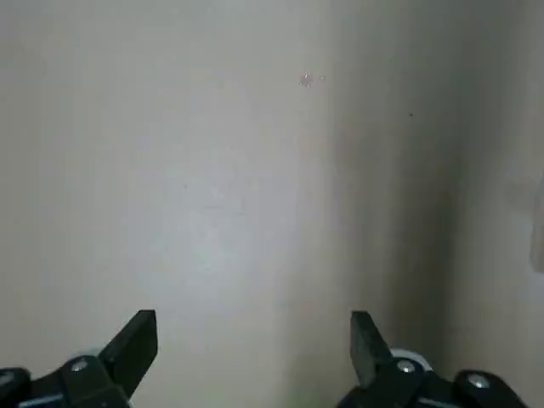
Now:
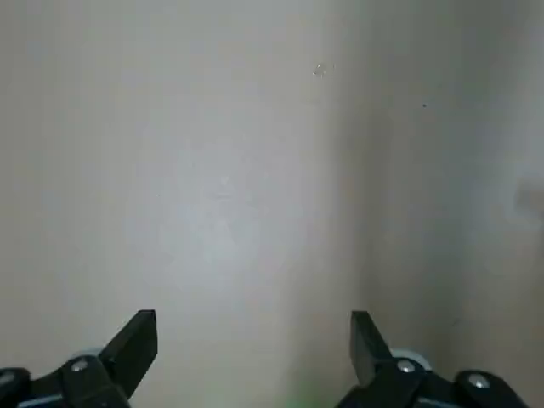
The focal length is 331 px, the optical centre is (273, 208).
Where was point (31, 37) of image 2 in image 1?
[20, 50]
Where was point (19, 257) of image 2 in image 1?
[14, 268]
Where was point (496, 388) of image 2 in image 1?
on the gripper
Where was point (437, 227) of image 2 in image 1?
[429, 228]
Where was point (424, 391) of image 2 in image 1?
on the gripper
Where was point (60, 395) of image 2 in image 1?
on the gripper
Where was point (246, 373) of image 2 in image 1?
[244, 378]
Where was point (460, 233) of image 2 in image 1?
[452, 233]
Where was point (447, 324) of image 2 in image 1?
[442, 324]
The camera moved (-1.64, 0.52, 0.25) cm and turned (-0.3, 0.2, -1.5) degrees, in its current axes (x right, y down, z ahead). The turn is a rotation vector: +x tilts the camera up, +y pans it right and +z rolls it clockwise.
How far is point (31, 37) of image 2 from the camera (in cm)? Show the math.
Same point in image 1: (20, 50)
Lens distortion: small
Without the rotation = (20, 50) rotated by (0.3, -0.2, 1.5) degrees = (22, 41)
Disparity in x = 22 − 31 = -9 px, too small to triangulate
Depth ≈ 53.6 cm
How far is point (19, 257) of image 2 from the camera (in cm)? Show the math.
Same point in image 1: (14, 268)
Lens distortion: small
Without the rotation = (14, 268) rotated by (0.3, -0.2, 1.5) degrees = (11, 260)
Disparity in x = 11 − 19 = -8 px, too small to triangulate
Depth ≈ 62.5 cm
